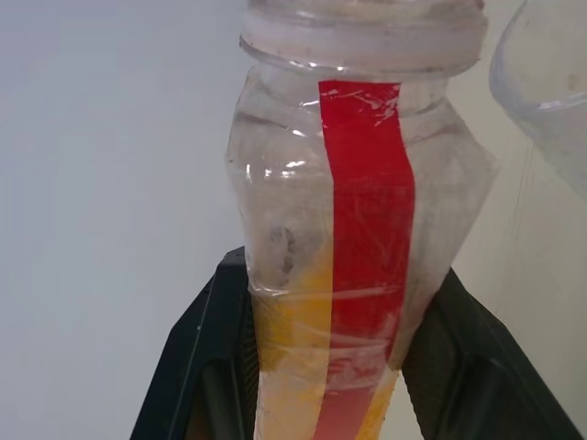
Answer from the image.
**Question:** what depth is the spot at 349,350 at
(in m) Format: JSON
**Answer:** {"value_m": 0.068}

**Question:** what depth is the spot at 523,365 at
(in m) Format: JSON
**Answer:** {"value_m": 0.063}

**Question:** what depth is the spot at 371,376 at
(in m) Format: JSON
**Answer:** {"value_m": 0.073}

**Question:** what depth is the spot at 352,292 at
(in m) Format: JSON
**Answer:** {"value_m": 0.061}

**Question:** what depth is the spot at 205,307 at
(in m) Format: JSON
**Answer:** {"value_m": 0.068}

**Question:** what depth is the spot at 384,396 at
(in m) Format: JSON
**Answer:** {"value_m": 0.081}

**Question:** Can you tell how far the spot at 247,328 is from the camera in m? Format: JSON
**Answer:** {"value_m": 0.067}

